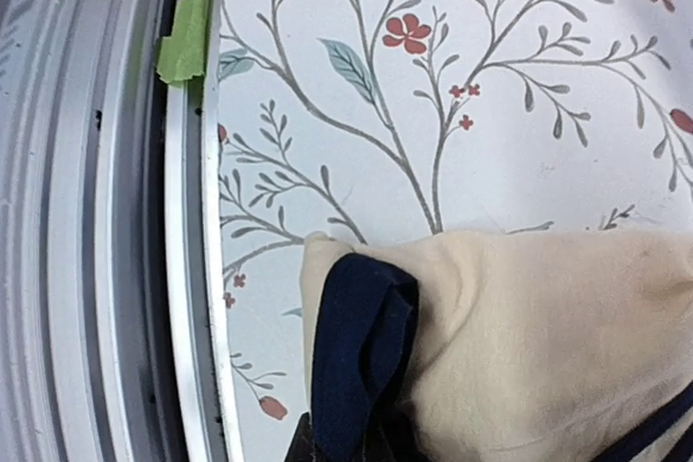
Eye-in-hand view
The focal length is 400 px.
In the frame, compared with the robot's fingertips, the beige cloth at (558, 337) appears higher.
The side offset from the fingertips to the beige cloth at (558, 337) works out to 0.05 m right.
